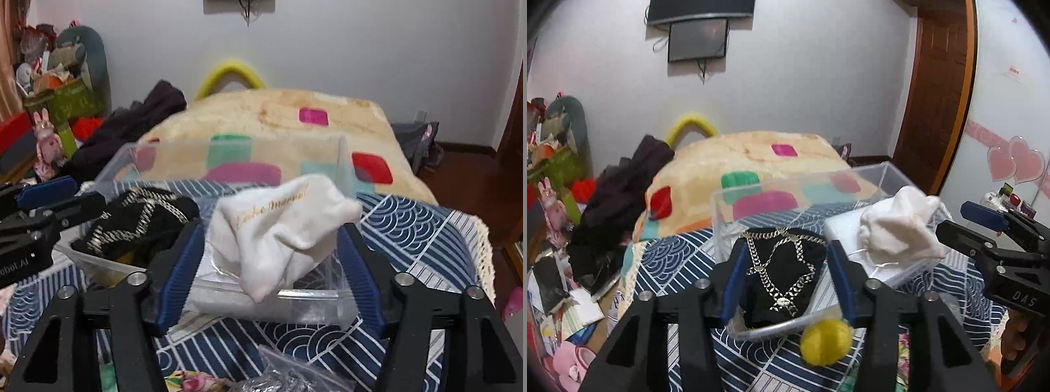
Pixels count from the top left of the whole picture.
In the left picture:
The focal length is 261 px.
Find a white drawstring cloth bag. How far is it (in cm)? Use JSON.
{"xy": [284, 229], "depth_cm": 16.6}
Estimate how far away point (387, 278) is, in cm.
7.5
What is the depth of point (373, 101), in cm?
153.0
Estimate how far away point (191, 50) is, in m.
1.418
